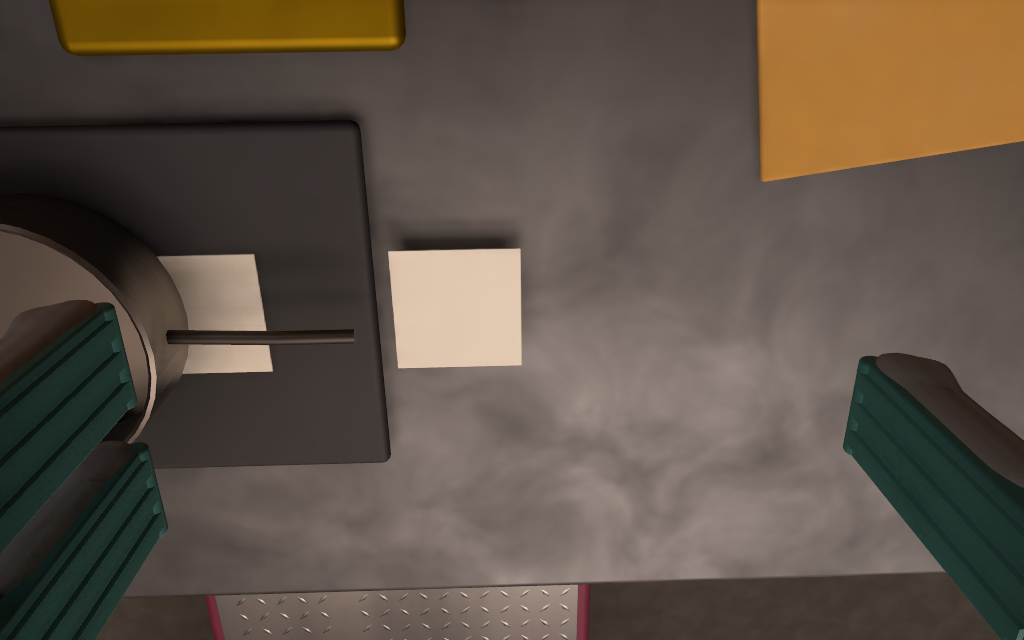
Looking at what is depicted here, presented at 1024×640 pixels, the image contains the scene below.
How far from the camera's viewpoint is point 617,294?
1.120ft

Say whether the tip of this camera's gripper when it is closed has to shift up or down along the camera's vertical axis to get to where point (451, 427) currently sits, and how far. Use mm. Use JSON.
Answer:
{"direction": "down", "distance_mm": 36}

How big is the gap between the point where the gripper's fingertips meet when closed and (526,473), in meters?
0.255

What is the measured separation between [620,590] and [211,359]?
47.05 inches

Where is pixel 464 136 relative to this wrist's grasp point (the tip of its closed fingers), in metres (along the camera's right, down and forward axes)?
(-0.017, -0.090, 0.179)

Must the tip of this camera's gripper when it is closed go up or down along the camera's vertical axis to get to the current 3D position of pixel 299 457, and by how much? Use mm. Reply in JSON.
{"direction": "down", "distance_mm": 49}

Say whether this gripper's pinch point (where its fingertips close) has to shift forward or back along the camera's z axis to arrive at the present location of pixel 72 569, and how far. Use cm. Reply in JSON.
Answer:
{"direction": "back", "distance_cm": 2.4}

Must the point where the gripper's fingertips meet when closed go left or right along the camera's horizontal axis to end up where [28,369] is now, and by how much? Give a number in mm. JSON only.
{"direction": "left", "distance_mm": 61}

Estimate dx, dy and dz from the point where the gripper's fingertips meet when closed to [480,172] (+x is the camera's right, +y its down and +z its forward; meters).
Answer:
(-0.011, -0.076, 0.185)

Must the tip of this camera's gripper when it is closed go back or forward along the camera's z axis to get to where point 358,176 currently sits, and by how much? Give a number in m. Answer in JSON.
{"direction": "forward", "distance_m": 0.175}

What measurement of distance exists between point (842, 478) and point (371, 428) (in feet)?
0.770

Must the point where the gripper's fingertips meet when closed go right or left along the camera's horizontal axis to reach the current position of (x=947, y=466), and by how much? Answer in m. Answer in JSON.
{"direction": "right", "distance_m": 0.061}

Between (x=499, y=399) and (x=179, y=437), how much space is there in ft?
0.487

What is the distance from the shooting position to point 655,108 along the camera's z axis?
12.13 inches

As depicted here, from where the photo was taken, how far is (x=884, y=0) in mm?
290

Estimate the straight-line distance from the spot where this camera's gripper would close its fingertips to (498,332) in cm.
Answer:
20.3

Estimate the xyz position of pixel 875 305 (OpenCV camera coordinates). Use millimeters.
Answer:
(164, -7, 347)

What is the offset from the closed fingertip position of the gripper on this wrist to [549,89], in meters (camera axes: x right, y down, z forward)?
(0.017, -0.107, 0.172)

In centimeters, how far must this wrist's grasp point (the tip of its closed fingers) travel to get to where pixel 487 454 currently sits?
24.8

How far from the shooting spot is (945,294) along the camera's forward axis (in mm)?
346
